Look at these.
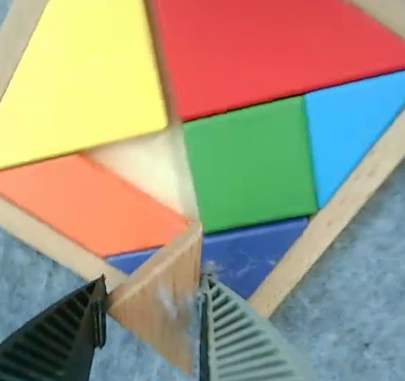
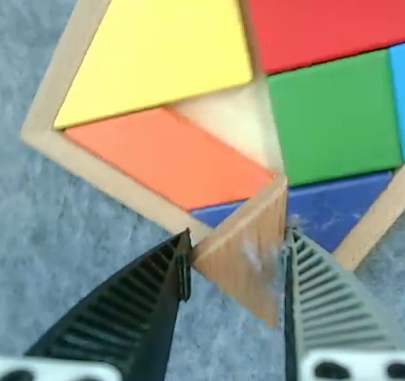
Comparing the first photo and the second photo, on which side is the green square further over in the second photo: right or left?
Right
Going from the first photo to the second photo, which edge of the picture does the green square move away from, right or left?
Left
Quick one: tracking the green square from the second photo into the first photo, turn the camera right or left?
Left
